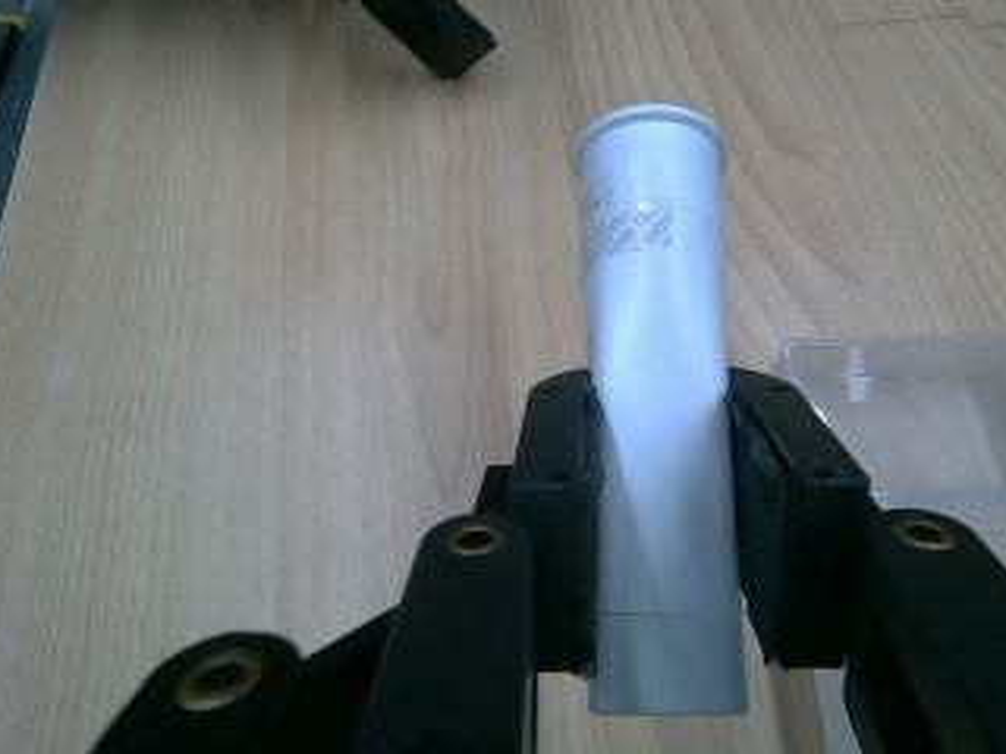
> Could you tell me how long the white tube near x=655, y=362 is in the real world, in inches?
3.1 in
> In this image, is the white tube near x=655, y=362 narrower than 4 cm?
Yep
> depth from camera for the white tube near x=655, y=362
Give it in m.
0.089 m
